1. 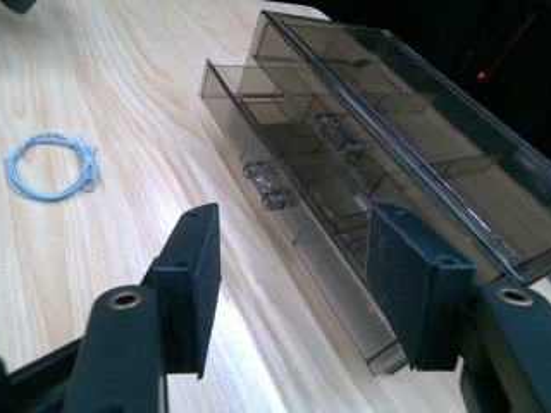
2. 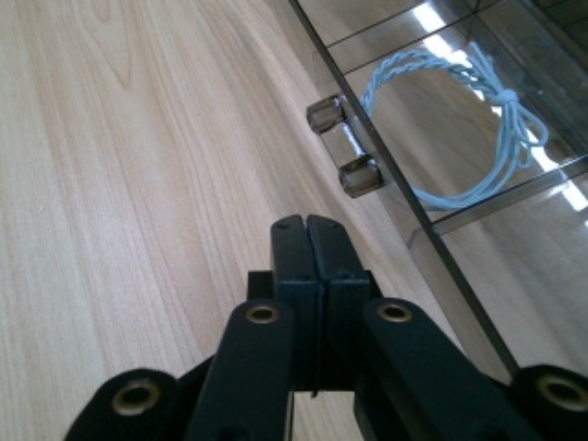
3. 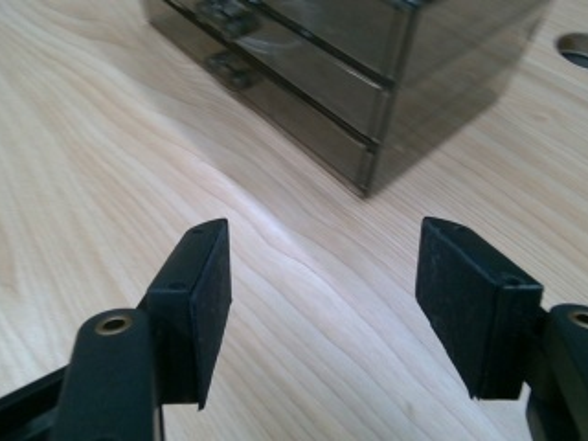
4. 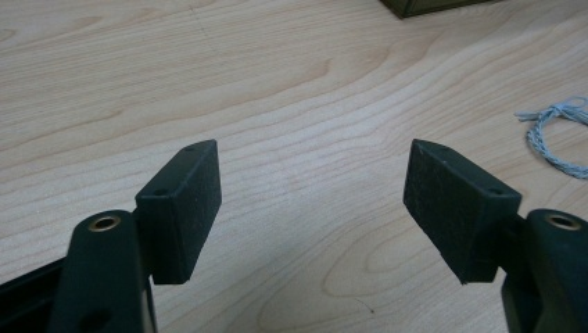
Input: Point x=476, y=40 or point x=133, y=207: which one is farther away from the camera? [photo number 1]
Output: point x=476, y=40
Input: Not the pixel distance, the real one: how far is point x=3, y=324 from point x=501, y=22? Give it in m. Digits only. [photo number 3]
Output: 0.264
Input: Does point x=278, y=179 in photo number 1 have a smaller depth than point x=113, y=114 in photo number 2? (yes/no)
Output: no
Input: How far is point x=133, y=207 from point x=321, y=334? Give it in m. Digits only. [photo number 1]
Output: 0.145
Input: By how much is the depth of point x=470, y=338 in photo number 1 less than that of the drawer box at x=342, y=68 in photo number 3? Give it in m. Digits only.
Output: 0.105
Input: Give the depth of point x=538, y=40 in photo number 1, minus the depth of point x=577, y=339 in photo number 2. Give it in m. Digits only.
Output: 1.049
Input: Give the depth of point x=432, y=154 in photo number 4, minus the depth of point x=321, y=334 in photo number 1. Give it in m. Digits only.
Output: -0.137
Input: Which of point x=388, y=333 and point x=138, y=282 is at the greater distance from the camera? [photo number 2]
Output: point x=138, y=282
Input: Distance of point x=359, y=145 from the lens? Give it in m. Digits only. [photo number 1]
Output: 0.213
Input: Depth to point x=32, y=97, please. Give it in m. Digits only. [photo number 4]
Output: 0.165
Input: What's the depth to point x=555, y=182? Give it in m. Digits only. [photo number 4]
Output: 0.167
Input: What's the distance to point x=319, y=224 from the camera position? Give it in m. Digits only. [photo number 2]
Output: 0.097
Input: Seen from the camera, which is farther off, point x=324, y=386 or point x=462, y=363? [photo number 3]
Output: point x=324, y=386
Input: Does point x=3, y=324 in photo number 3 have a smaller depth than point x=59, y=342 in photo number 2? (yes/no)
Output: no
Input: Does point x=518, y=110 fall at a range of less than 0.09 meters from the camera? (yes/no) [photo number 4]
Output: no
